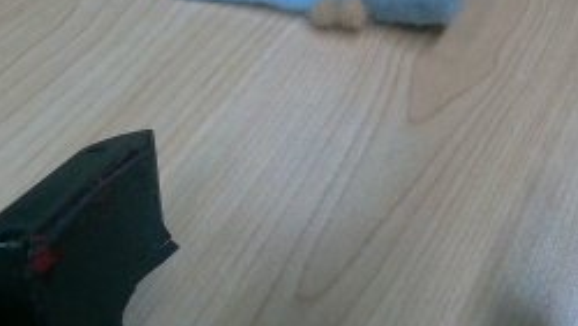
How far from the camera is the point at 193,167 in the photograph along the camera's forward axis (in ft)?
0.47

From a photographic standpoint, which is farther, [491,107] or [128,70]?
[128,70]

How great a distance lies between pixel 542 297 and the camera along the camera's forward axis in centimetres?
11.1

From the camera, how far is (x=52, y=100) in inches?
6.43

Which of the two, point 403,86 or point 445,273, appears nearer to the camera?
point 445,273

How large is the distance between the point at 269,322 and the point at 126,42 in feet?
0.36

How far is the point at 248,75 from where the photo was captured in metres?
0.16

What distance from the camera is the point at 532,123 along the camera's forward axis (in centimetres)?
13.6

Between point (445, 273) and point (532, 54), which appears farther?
point (532, 54)

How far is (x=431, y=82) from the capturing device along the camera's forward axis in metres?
0.15

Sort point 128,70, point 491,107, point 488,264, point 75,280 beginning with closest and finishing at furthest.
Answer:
1. point 75,280
2. point 488,264
3. point 491,107
4. point 128,70

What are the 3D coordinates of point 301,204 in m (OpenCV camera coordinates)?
(0.004, 0.011, 0.132)

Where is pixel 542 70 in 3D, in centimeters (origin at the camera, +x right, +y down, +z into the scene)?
(7.7, -2.8, 14.5)

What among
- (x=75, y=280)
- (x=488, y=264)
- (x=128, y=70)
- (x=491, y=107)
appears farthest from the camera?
(x=128, y=70)

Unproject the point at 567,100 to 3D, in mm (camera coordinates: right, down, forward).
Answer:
(81, -18, 138)

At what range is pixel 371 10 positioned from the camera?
0.16 m

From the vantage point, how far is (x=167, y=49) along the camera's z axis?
170 millimetres

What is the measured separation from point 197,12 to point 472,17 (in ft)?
0.31

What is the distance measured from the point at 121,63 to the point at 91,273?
0.11 metres

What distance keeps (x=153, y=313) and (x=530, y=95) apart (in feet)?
0.39

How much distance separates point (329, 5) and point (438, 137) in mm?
59

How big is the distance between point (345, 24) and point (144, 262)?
0.348ft

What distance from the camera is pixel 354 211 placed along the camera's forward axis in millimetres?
129
